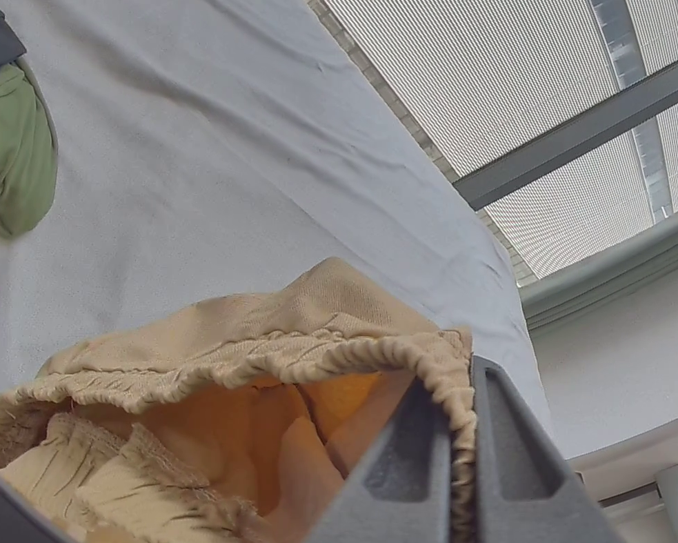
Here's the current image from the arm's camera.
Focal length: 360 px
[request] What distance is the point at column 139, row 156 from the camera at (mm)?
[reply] Roughly 371 mm.
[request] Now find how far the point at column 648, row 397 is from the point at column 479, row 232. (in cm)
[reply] ~133.0 cm
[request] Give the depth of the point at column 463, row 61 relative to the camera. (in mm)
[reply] It's about 1048 mm away.
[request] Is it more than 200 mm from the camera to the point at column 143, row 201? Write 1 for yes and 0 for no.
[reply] 1
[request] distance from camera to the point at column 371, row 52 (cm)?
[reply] I'd say 107.0 cm.
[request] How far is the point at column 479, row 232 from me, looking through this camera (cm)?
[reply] Looks like 132.7 cm.
